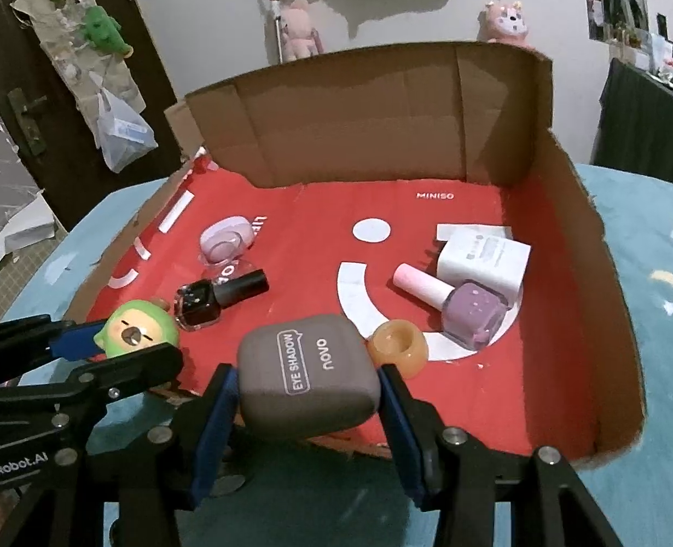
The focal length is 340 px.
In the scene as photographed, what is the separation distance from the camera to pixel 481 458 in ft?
0.22

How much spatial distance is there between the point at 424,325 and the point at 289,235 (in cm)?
15.4

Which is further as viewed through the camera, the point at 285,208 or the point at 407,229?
the point at 285,208

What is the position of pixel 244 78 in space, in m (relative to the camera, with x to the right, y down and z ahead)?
(-0.087, -0.195, 0.285)

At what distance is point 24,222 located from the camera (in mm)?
670

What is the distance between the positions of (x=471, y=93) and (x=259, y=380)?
0.905 feet

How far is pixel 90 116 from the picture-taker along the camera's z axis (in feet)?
2.85

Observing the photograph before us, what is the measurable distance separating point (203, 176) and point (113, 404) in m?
0.26

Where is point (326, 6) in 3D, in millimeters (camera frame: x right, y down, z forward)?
(-10, -958, 925)

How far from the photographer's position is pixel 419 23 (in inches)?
35.71

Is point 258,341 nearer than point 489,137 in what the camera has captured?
Yes

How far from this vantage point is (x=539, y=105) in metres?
0.22

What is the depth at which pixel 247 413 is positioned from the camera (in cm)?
10.2

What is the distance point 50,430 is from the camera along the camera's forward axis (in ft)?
0.22

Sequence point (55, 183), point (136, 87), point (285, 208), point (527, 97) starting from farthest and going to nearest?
1. point (136, 87)
2. point (55, 183)
3. point (285, 208)
4. point (527, 97)

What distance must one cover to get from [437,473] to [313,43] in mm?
1267

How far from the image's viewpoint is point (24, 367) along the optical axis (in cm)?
11.5

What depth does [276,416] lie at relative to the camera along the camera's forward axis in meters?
0.10

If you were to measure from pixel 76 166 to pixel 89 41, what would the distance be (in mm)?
503

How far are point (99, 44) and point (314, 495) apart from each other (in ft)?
4.74

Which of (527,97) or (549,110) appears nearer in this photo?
(549,110)

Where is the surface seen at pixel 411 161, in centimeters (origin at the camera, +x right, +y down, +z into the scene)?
(7.5, -11.0, 31.3)

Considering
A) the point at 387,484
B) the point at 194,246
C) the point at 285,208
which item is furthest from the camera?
the point at 285,208
